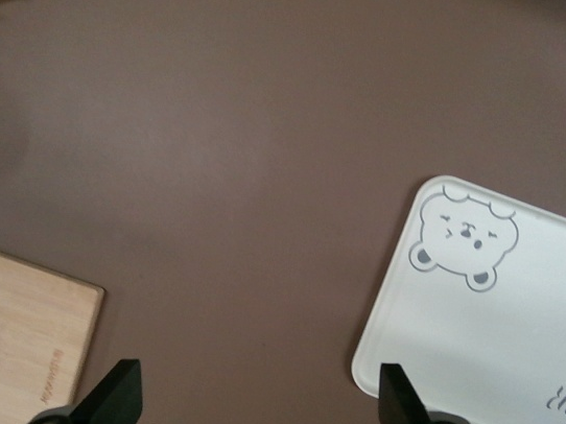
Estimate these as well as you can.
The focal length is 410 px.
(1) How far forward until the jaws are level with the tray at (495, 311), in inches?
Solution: Roughly 11.7 in.
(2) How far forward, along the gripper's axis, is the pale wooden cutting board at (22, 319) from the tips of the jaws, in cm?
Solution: Roughly 31.0 cm.
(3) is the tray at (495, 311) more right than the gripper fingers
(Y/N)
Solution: Y.
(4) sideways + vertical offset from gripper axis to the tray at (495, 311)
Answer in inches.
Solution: Right by 9.9 in / down by 2.2 in.
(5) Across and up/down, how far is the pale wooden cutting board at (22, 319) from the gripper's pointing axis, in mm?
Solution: Left by 305 mm / down by 69 mm.
